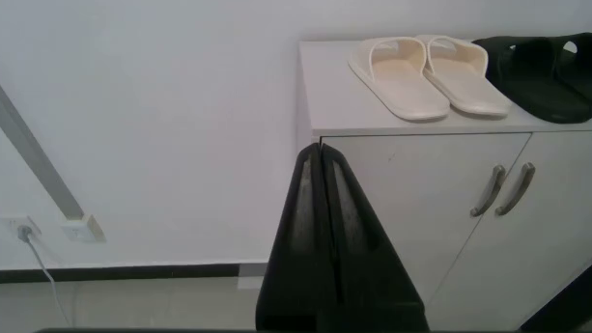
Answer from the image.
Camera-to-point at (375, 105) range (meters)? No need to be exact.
about 0.35 metres
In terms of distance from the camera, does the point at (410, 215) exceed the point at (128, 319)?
no
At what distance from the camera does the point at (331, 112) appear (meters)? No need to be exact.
about 0.33 metres
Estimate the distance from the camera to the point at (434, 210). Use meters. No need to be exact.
about 0.41 metres
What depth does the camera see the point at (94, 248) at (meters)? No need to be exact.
about 0.82 metres
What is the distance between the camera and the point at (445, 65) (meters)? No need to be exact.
about 0.40 metres
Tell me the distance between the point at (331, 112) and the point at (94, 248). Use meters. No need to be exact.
about 0.81 metres
